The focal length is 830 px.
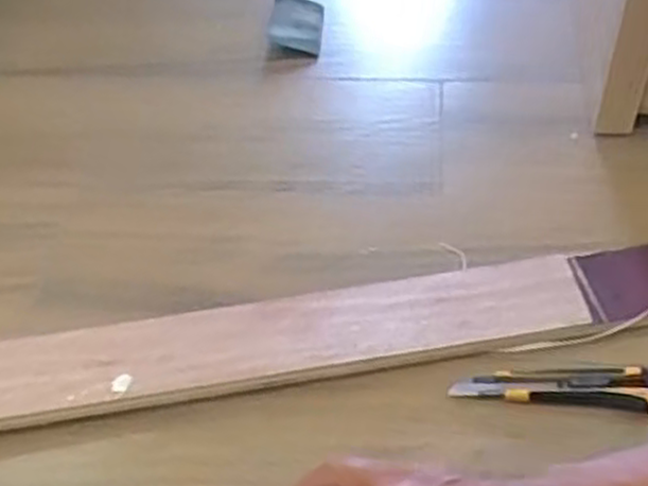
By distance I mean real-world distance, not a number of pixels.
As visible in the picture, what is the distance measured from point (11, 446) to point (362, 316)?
31.7 cm

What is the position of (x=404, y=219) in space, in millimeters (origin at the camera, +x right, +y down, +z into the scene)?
(84, -25, 871)

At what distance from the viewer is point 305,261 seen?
2.715ft

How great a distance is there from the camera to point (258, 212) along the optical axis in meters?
0.89

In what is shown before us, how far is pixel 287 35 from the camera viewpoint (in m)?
1.08

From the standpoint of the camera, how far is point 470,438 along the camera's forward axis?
2.269ft

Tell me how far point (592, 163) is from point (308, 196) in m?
0.32

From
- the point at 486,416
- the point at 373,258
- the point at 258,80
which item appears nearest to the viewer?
the point at 486,416

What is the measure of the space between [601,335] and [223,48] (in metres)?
0.62

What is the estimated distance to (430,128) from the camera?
3.202ft

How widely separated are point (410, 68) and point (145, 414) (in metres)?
0.57

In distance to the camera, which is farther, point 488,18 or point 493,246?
point 488,18

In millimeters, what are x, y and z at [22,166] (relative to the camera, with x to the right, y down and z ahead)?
(-351, -90, 962)

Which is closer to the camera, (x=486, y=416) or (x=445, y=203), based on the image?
(x=486, y=416)

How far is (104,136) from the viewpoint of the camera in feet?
3.25

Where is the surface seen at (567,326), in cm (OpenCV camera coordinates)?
(21.3, 7.3, 73.2)

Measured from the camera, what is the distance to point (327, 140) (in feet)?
3.18

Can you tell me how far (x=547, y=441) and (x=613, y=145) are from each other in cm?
40.2

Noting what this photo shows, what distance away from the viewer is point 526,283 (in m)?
0.77

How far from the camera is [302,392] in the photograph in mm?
708

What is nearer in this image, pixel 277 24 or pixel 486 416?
pixel 486 416

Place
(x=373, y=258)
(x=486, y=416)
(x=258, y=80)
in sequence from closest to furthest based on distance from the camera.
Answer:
(x=486, y=416), (x=373, y=258), (x=258, y=80)

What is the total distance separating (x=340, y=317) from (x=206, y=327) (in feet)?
0.40
